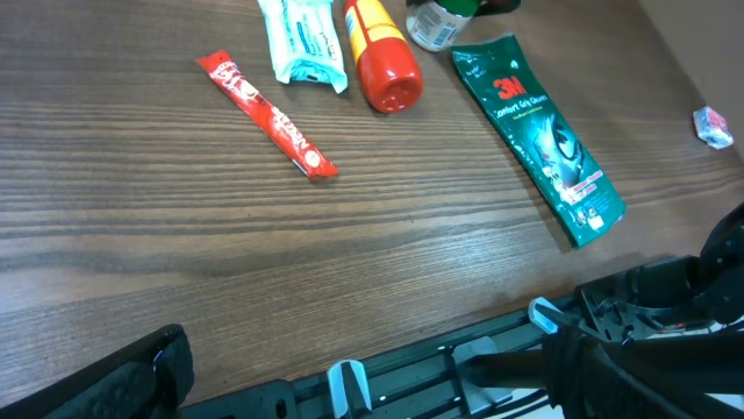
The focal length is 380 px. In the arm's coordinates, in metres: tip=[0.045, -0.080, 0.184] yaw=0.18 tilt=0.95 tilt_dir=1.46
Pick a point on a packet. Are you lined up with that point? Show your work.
Packet: at (577, 190)
Where the gripper would land if it went straight down: (261, 369)
Error right in the image ≈ 0.343 m
Error up in the image ≈ 0.209 m
Image right, in the arm's axes = (cos(yaw), sin(yaw)) = (cos(0.18), sin(0.18)) = (0.984, 0.179)
Image up, in the arm's axes = (-sin(yaw), cos(yaw)) = (-0.179, 0.984)
Move = error right * image right + error up * image up = 0.343 * (0.984, 0.179) + 0.209 * (-0.179, 0.984) = (0.300, 0.267) m
New position = tip + move = (0.045, -0.080) + (0.300, 0.267) = (0.345, 0.187) m
Length of the move = sqrt(0.300^2 + 0.267^2) = 0.402 m
Lined up (within 0.02 m)? 0.402 >= 0.02, so no
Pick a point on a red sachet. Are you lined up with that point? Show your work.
Red sachet: at (272, 121)
Where the gripper would land if it went straight down: (261, 369)
Error right in the image ≈ -0.020 m (as if seen from straight overhead; perspective puts the point's pixel right of the landing spot)
Error up in the image ≈ 0.199 m
Image right, in the arm's axes = (cos(yaw), sin(yaw)) = (cos(0.18), sin(0.18)) = (0.984, 0.179)
Image up, in the arm's axes = (-sin(yaw), cos(yaw)) = (-0.179, 0.984)
Move = error right * image right + error up * image up = -0.020 * (0.984, 0.179) + 0.199 * (-0.179, 0.984) = (-0.055, 0.192) m
New position = tip + move = (0.045, -0.080) + (-0.055, 0.192) = (-0.010, 0.112) m
Length of the move = sqrt((-0.055)^2 + 0.192^2) = 0.200 m
Lined up (within 0.02 m)? 0.200 >= 0.02, so no
